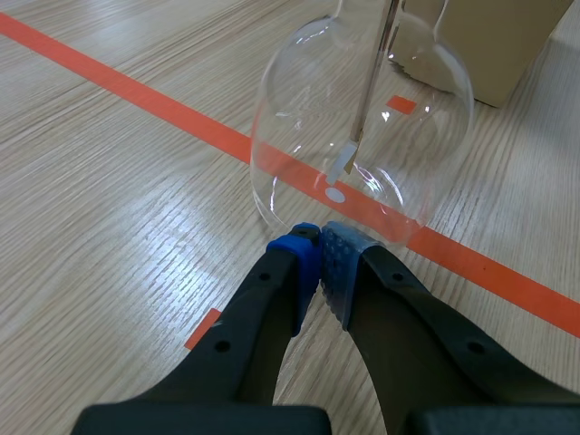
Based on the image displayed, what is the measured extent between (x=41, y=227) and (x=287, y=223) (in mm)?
123

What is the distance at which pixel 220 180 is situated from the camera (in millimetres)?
203

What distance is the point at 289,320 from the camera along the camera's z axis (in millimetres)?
101

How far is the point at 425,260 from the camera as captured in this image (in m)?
0.18

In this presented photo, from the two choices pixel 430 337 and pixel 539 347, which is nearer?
pixel 430 337

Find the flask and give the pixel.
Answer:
(299, 109)

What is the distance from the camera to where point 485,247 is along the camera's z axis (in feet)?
0.63

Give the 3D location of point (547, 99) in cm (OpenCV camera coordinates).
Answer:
(21.2, -10.4, 29.3)

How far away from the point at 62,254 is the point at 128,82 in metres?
0.14

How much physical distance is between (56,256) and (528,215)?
0.845 feet

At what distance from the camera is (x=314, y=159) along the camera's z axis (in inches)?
8.60

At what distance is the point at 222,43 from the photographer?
293mm

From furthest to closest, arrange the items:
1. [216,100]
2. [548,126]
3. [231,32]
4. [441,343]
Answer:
[231,32] → [548,126] → [216,100] → [441,343]

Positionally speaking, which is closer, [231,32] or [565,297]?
[565,297]

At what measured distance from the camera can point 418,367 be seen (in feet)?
0.24

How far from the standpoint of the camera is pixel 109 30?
0.951 ft

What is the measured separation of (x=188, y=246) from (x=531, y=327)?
6.67 inches

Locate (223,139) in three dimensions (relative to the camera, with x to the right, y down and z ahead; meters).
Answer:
(-0.044, -0.054, 0.224)
